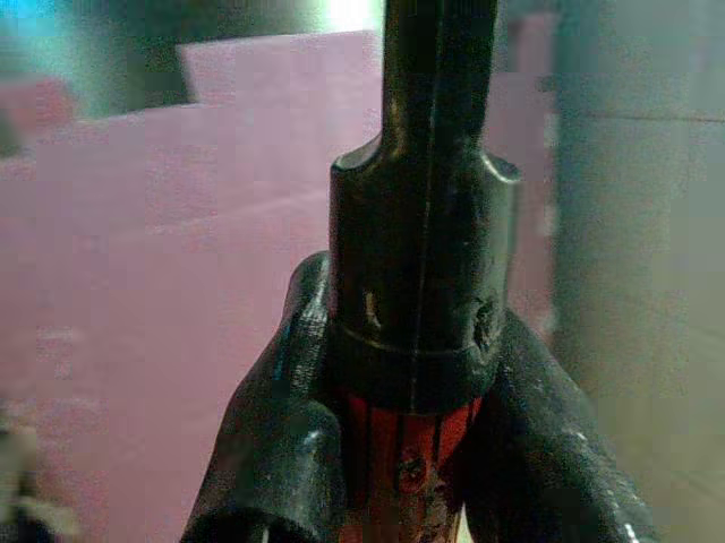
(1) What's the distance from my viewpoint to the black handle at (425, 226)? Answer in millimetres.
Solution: 54 millimetres
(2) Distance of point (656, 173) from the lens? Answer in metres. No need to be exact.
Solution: 0.52 metres
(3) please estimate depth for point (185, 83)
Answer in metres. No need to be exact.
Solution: 0.32 metres
